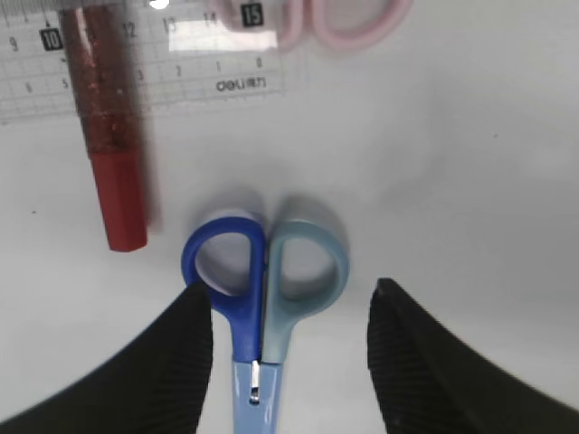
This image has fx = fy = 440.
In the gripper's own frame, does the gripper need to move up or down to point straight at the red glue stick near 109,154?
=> Up.
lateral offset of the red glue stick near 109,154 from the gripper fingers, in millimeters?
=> 49 mm to the left.
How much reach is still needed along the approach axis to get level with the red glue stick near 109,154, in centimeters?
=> 2 cm.
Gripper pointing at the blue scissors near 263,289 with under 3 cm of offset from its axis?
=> Yes.
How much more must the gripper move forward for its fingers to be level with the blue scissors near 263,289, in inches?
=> 1 in.
